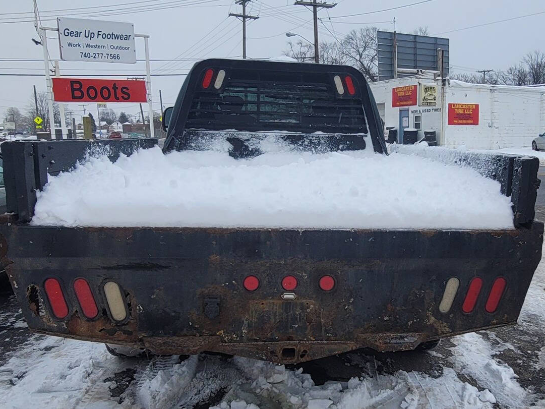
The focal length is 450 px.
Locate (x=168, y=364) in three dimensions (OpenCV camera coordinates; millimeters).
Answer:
(-682, 1044, 2908)

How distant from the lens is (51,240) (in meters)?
1.84

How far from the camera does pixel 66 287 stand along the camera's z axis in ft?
6.33

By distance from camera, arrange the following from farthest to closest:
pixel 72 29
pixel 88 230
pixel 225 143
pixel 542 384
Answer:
pixel 72 29
pixel 225 143
pixel 542 384
pixel 88 230

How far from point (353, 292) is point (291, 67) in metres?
2.10

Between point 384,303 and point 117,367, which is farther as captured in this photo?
point 117,367

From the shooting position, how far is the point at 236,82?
3.53 meters

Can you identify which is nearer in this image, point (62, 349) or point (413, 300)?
point (413, 300)

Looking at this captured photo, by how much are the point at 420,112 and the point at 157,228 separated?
3048 centimetres

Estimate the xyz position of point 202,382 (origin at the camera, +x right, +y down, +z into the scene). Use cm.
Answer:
(-43, 109, 273)

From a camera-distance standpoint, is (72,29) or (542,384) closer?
(542,384)

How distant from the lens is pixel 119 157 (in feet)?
9.26

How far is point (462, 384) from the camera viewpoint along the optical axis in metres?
2.75

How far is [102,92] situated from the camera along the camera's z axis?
12.5 metres

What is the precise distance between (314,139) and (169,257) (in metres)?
2.01

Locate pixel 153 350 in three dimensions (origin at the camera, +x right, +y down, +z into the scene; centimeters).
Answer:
(-55, 67, 205)

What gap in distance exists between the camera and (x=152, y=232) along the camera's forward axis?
184cm

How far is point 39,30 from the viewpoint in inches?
507

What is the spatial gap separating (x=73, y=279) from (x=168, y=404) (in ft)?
3.43

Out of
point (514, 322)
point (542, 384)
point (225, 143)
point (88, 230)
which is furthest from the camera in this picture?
point (225, 143)

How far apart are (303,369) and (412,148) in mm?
1964

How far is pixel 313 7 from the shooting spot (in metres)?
36.0

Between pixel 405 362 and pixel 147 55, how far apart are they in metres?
13.0
